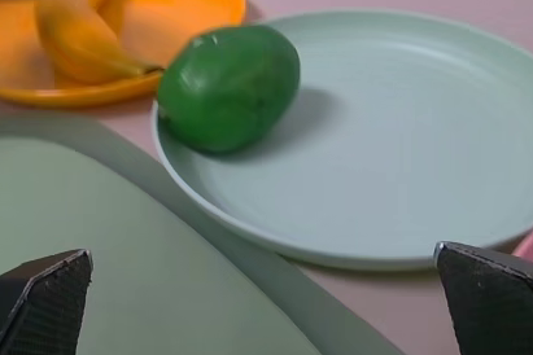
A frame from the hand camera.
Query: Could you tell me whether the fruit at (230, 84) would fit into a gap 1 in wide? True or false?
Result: false
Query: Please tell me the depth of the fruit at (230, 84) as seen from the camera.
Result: 9.2 in
